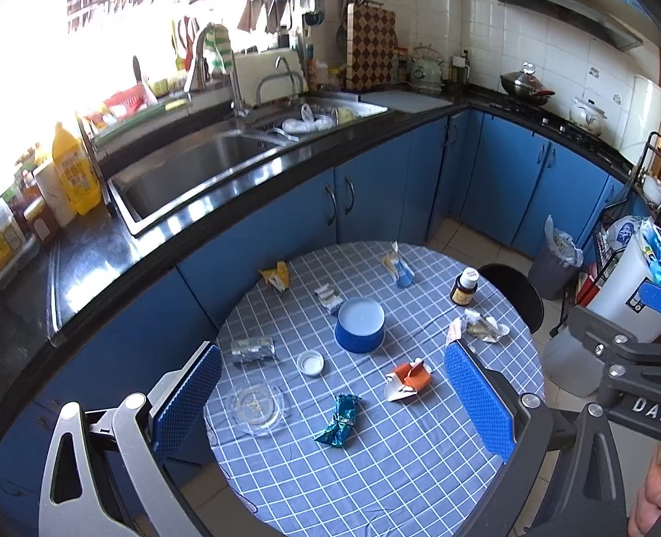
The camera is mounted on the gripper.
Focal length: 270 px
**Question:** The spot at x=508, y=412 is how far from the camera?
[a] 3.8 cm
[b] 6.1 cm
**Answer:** b

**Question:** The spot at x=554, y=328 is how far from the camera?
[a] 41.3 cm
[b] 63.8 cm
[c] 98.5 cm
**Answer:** c

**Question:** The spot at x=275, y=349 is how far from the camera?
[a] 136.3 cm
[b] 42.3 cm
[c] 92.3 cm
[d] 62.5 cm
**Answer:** b

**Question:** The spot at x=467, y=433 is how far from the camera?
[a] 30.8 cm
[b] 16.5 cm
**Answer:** a

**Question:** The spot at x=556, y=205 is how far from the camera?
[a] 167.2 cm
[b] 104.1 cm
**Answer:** b

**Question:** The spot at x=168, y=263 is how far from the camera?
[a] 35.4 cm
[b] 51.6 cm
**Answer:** a

